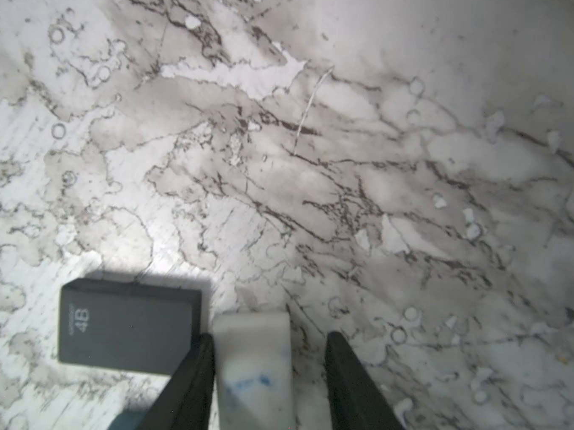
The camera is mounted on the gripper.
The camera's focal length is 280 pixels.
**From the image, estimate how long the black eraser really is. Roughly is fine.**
4 centimetres

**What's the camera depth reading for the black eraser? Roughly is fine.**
9 centimetres

